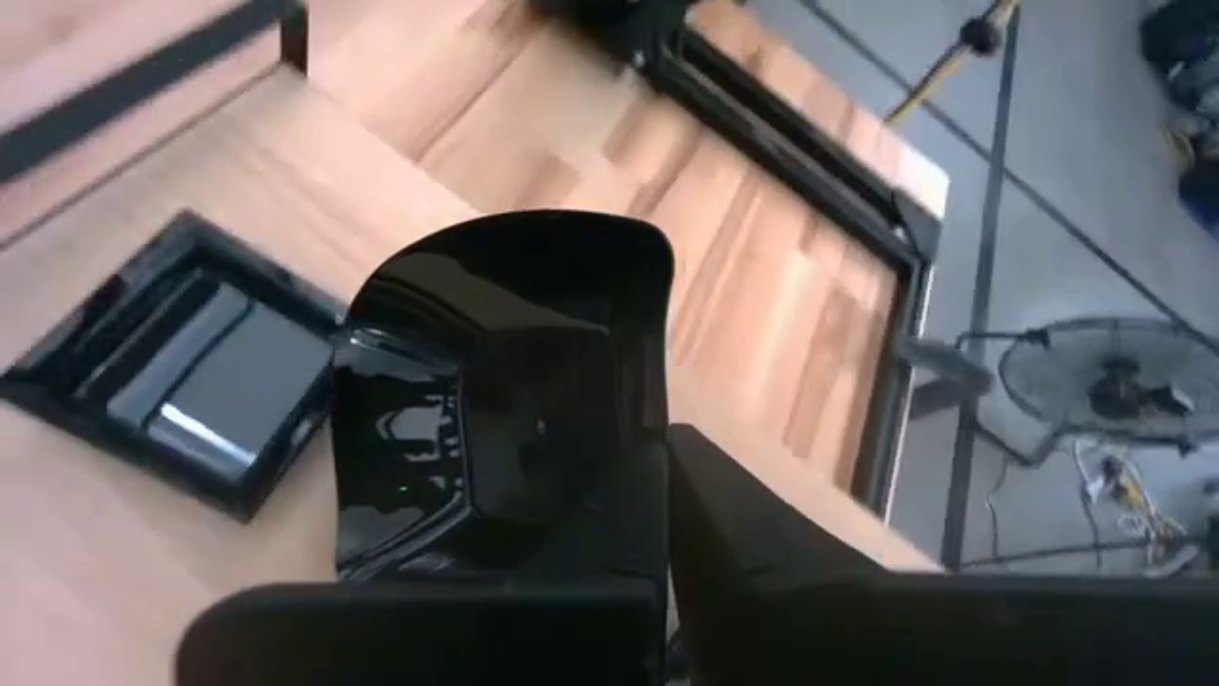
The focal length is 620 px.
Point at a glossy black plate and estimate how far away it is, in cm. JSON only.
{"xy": [179, 372], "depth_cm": 16.0}
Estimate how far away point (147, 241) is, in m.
0.180
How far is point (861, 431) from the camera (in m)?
0.483
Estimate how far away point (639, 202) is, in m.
0.473
